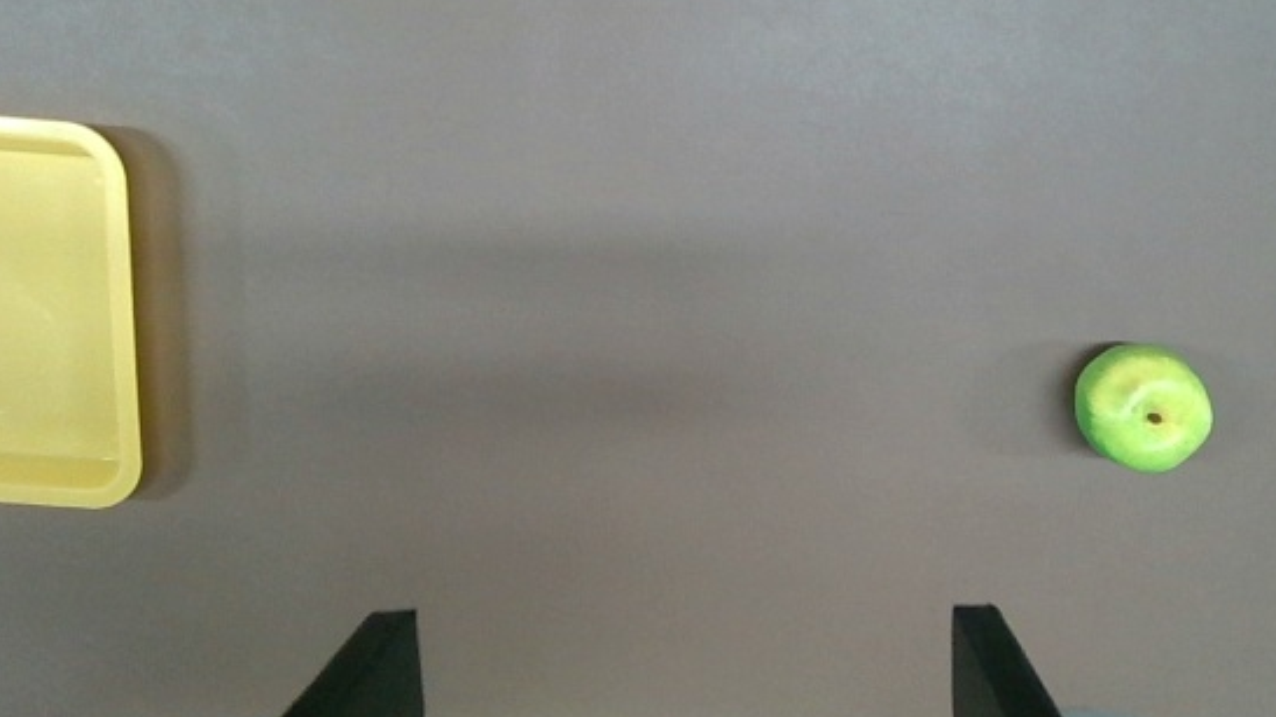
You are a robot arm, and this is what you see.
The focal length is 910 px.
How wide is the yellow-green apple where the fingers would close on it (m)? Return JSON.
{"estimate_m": 0.084}

